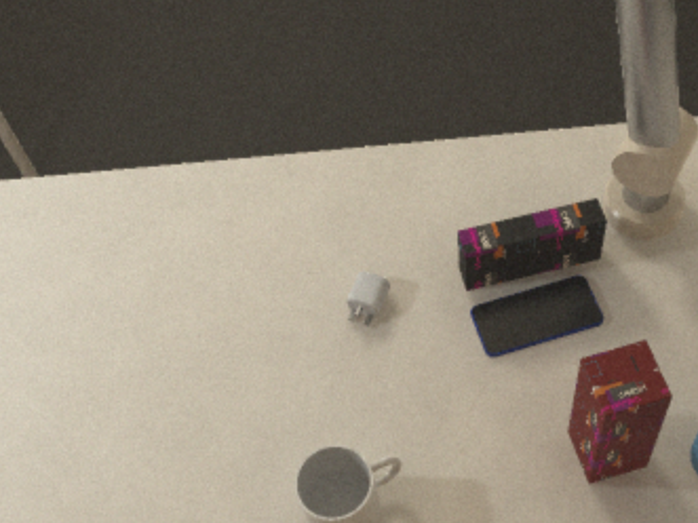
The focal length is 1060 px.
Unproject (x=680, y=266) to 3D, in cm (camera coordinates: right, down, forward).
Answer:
(42.5, 0.7, 134.6)

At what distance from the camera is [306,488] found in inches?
47.74

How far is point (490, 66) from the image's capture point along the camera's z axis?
236.8 cm

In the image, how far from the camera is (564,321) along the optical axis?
1.314 metres

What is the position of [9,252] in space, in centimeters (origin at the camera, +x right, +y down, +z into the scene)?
(-46.6, -1.3, 147.1)

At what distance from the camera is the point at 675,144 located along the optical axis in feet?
4.108

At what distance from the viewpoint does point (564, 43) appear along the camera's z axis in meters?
2.382

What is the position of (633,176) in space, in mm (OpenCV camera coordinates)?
(348, -104, 1283)

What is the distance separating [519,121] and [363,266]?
0.996 meters

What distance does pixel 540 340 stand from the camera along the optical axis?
130.4 cm

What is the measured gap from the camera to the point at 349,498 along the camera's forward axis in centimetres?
122.7

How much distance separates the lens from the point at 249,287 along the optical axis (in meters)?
1.399

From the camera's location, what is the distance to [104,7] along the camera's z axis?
259.5cm
